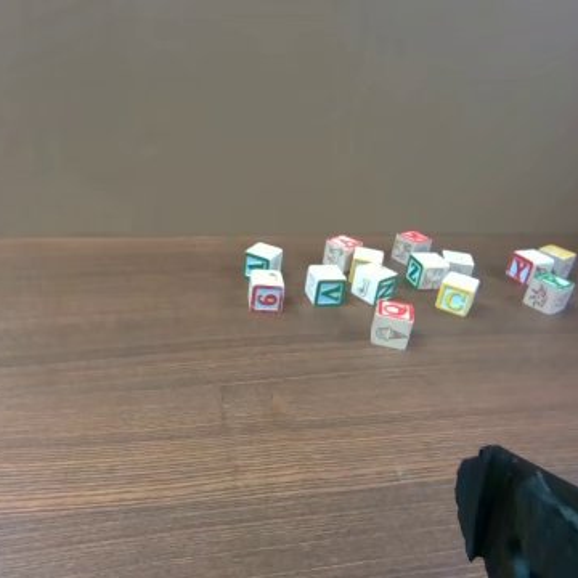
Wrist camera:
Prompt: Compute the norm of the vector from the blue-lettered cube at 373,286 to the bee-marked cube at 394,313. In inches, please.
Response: 2.9 in

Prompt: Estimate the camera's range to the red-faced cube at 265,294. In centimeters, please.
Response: 48.3 cm

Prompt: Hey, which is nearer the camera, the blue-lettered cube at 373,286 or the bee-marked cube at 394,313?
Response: The bee-marked cube

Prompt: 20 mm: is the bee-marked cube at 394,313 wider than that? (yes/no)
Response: Yes

